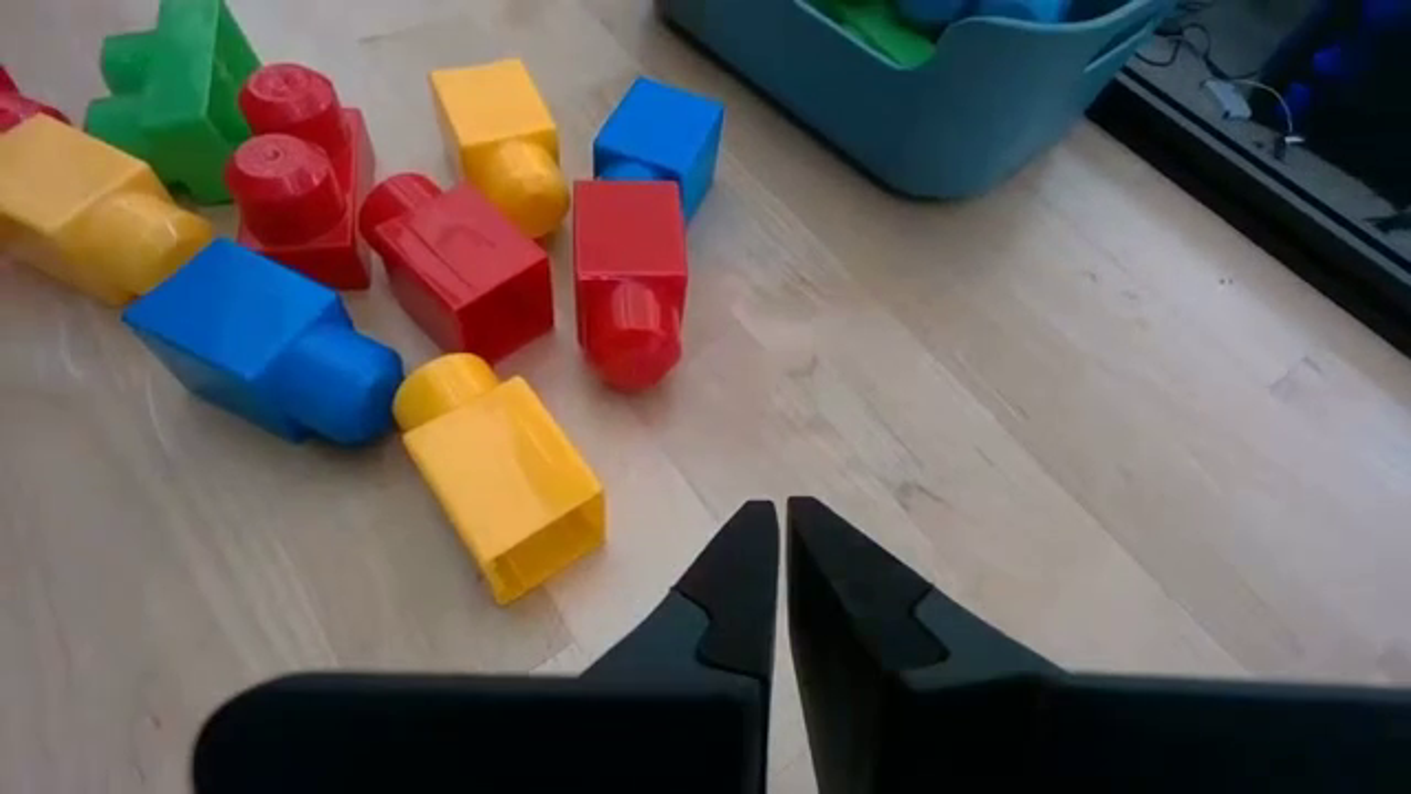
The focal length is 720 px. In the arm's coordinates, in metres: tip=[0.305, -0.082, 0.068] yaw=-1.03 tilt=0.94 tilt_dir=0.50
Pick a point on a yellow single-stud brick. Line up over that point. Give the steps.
Yellow single-stud brick: pixel (95, 228)
Going straight down, the gripper lands at: (733, 653)
Error right in the picture ≈ -0.169 m
Error up in the picture ≈ 0.095 m
Picture right, in the arm's axes = (cos(yaw), sin(yaw)) = (cos(-1.03), sin(-1.03)) = (0.515, -0.857)
Picture up, in the arm's axes = (-sin(yaw), cos(yaw)) = (0.857, 0.515)
Move = error right * picture right + error up * picture up = -0.169 * (0.515, -0.857) + 0.095 * (0.857, 0.515) = (-0.006, 0.194) m
New position = tip + move = (0.305, -0.082) + (-0.006, 0.194) = (0.299, 0.112) m
Length of the move = sqrt((-0.006)^2 + 0.194^2) = 0.194 m
Already lined up (within 0.02 m)? 0.194 >= 0.02, so no
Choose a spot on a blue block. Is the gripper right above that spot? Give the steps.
Blue block: pixel (248, 329)
Going straight down, the gripper lands at: (733, 653)
Error right in the picture ≈ -0.119 m
Error up in the picture ≈ 0.063 m
Picture right, in the arm's axes = (cos(yaw), sin(yaw)) = (cos(-1.03), sin(-1.03)) = (0.515, -0.857)
Picture up, in the arm's axes = (-sin(yaw), cos(yaw)) = (0.857, 0.515)
Move = error right * picture right + error up * picture up = -0.119 * (0.515, -0.857) + 0.063 * (0.857, 0.515) = (-0.007, 0.134) m
New position = tip + move = (0.305, -0.082) + (-0.007, 0.134) = (0.298, 0.052) m
Length of the move = sqrt((-0.007)^2 + 0.134^2) = 0.134 m
Lined up (within 0.02 m)? 0.134 >= 0.02, so no
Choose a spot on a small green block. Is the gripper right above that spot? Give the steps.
Small green block: pixel (179, 67)
Going straight down, the gripper lands at: (733, 653)
Error right in the picture ≈ -0.170 m
Error up in the picture ≈ 0.157 m
Picture right, in the arm's axes = (cos(yaw), sin(yaw)) = (cos(-1.03), sin(-1.03)) = (0.515, -0.857)
Picture up, in the arm's axes = (-sin(yaw), cos(yaw)) = (0.857, 0.515)
Move = error right * picture right + error up * picture up = -0.170 * (0.515, -0.857) + 0.157 * (0.857, 0.515) = (0.047, 0.227) m
New position = tip + move = (0.305, -0.082) + (0.047, 0.227) = (0.352, 0.145) m
Length of the move = sqrt(0.047^2 + 0.227^2) = 0.232 m
Lined up (within 0.02 m)? 0.232 >= 0.02, so no
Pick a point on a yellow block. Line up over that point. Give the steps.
Yellow block: pixel (497, 122)
Going straight down, the gripper lands at: (733, 653)
Error right in the picture ≈ -0.075 m
Error up in the picture ≈ 0.149 m
Picture right, in the arm's axes = (cos(yaw), sin(yaw)) = (cos(-1.03), sin(-1.03)) = (0.515, -0.857)
Picture up, in the arm's axes = (-sin(yaw), cos(yaw)) = (0.857, 0.515)
Move = error right * picture right + error up * picture up = -0.075 * (0.515, -0.857) + 0.149 * (0.857, 0.515) = (0.089, 0.141) m
New position = tip + move = (0.305, -0.082) + (0.089, 0.141) = (0.394, 0.059) m
Length of the move = sqrt(0.089^2 + 0.141^2) = 0.167 m
Already lined up (within 0.02 m)? 0.167 >= 0.02, so no
